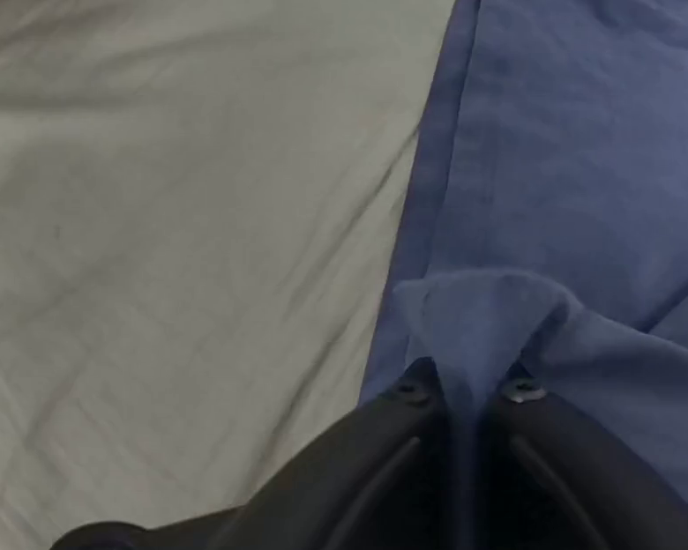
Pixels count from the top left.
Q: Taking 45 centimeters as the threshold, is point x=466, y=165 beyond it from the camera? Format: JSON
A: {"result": false}
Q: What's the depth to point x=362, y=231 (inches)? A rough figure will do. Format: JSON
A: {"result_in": 8}
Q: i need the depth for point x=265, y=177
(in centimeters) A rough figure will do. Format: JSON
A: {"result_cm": 21}
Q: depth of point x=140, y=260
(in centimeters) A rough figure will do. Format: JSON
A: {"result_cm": 19}
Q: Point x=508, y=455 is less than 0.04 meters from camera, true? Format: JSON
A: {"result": false}
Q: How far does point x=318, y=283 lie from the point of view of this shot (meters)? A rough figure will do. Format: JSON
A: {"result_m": 0.19}
